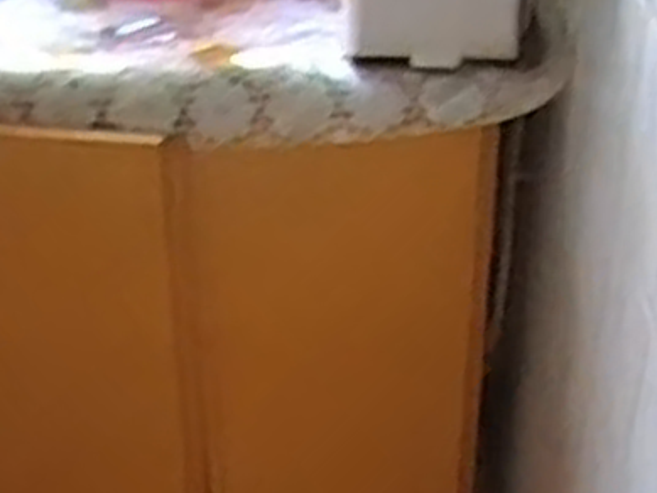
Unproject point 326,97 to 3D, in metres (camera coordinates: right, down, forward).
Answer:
(0.000, -0.149, 1.292)

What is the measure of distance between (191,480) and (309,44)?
534mm

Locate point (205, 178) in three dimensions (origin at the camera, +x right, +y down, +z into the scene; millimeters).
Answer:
(-124, -69, 1333)

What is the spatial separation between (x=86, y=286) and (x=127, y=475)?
0.253 meters

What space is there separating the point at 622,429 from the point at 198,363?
0.585 metres

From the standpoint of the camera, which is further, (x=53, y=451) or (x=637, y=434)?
(x=53, y=451)

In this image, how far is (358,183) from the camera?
1.336 metres

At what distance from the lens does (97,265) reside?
1.411 meters

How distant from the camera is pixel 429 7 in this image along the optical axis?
1.282m

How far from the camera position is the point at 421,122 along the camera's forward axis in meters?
1.285

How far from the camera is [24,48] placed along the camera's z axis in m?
1.383

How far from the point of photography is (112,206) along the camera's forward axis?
1.367 meters

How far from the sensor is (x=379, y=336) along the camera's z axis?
1464mm

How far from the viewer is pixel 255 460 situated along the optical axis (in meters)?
1.540

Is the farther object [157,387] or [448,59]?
[157,387]

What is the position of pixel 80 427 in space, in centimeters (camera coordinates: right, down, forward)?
(-28.2, 20.9, 151.4)

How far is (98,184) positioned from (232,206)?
0.135 m

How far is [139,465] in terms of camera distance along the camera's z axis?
5.025 feet

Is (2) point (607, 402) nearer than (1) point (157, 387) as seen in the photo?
Yes

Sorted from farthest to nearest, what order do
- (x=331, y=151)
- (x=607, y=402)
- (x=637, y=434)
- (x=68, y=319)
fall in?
(x=68, y=319)
(x=331, y=151)
(x=607, y=402)
(x=637, y=434)

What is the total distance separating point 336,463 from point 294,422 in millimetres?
80

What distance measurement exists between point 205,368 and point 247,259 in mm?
153

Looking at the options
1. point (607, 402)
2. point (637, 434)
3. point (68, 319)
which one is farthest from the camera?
point (68, 319)
